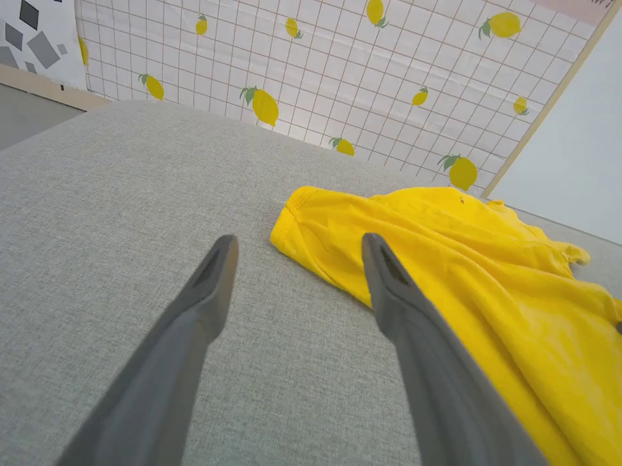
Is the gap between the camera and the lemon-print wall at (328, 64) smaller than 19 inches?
No
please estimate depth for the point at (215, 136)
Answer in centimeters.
The camera is 34.6 centimeters from the point at (215, 136).
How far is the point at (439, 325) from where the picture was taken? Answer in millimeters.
Somewhere near 73 millimeters.
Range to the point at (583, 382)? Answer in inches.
About 7.3 inches from the camera.
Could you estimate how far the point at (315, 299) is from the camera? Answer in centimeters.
Maybe 20.6 centimeters.
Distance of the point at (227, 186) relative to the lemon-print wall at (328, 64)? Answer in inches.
25.2 inches or so.
